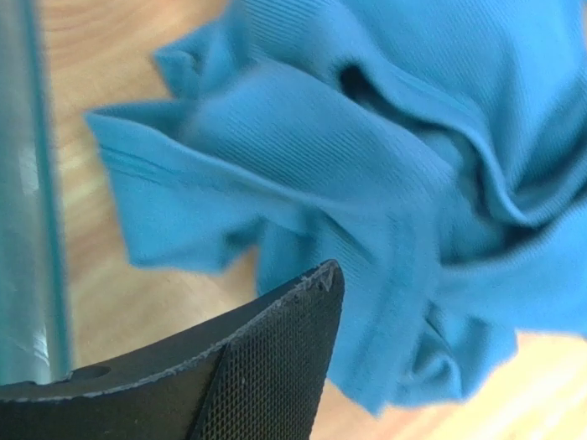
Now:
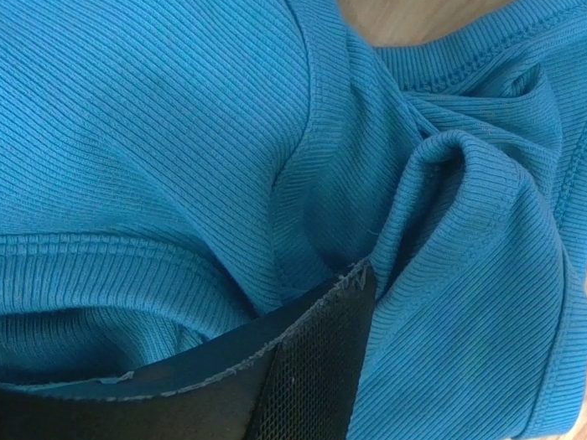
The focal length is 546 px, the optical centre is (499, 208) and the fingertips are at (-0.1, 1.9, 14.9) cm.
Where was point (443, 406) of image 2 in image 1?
[571, 289]
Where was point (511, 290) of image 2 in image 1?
out of view
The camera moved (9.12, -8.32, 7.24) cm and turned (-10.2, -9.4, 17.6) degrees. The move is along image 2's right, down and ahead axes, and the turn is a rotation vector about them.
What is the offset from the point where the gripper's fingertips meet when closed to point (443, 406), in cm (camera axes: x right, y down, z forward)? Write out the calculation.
Match in image 1: (571, 289)
Lens distortion: small
Corrected for the turn = (571, 289) rotated by (10.2, 9.4, -17.6) degrees = (670, 153)
Disparity in y = 153 - 406 = -253 px
Pixels from centre = 153 - 208 = -55 px
Depth = (focal length · move down - pixels from centre · move ahead) / disparity = (546 · (-8.32) - (-55) · 7.24) / (-253) = (-4542.72 - (-398.2)) / (-253) = -4144.52 / (-253) = 16.4 cm
Right of the camera = (x - centre x) · depth / focal length = (443 - 499) · 16.4 / 546 = -1.7 cm
Down from the camera = (y - centre y) · depth / focal length = (406 - 208) · 16.4 / 546 = 5.9 cm
Offset = (right, down, depth) - fingertips = (-1.7, 5.9, 16.4) - (-0.1, 1.9, 14.9) = (-1.6, 4.0, 1.5) cm
Between the fingers? no
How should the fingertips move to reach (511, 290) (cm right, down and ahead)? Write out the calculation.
Match in image 1: out of view, so can't triangulate
Estimated depth ≈ 16.2 cm
Right of the camera = (x - centre x) · depth / focal length = (511 - 499) · 16.2 / 546 = 0.4 cm
Down from the camera = (y - centre y) · depth / focal length = (290 - 208) · 16.2 / 546 = 2.4 cm
Offset = (right, down, depth) - fingertips = (0.4, 2.4, 16.2) - (-0.1, 1.9, 14.9) = (0.5, 0.5, 1.3) cm
Between the fingers? maybe
